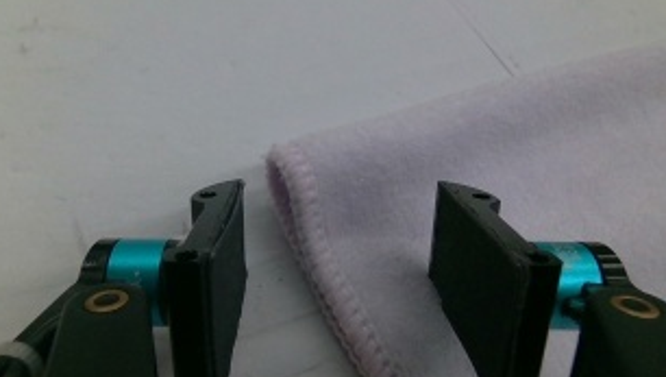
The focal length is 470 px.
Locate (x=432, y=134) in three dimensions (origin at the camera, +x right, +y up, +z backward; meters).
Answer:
(0.026, 0.014, -0.127)

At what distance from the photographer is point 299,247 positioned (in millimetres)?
103

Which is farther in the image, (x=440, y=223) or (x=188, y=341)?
(x=440, y=223)

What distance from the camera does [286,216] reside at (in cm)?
10.2

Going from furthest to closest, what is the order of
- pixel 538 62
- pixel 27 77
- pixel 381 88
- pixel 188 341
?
pixel 538 62, pixel 381 88, pixel 27 77, pixel 188 341

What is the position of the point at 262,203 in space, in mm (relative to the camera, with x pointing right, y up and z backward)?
(-17, -4, -110)

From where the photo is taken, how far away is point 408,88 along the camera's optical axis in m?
0.15

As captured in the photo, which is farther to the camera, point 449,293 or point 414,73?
point 414,73

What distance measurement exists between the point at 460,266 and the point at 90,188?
0.09m

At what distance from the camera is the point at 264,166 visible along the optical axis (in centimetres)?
12.4

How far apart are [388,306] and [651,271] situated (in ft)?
0.24

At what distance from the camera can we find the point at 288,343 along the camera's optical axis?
0.10 meters

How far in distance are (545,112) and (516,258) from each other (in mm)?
91

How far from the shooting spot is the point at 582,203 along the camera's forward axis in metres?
0.13

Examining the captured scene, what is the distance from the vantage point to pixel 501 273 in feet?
0.24

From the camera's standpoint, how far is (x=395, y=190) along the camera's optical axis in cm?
11.1

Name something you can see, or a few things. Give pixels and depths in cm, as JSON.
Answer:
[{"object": "towel", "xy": [593, 153], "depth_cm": 14.8}]

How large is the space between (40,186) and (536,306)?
10.5 cm
